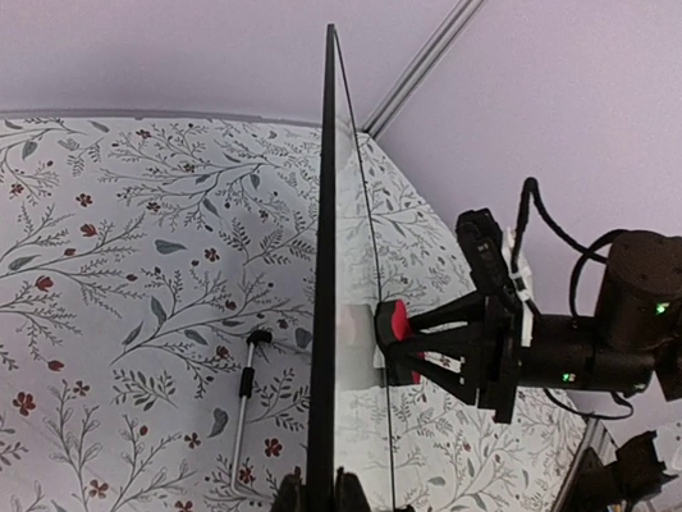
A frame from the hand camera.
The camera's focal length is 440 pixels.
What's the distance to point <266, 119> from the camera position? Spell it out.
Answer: Sixty-eight centimetres
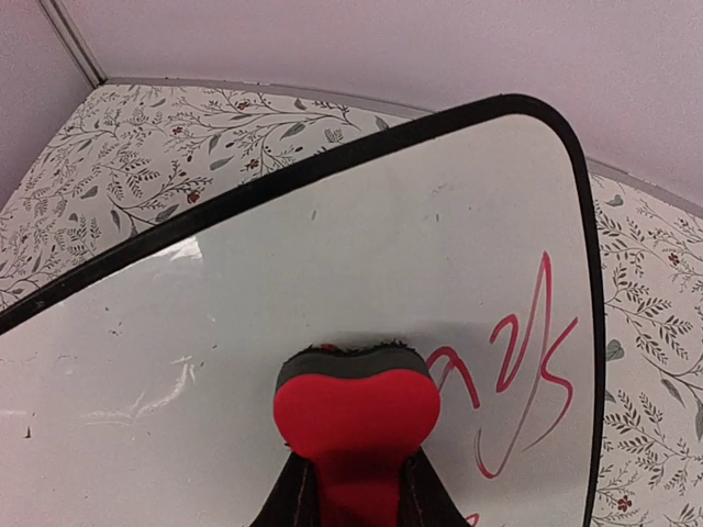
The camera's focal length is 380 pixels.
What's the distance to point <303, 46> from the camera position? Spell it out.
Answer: Forty centimetres
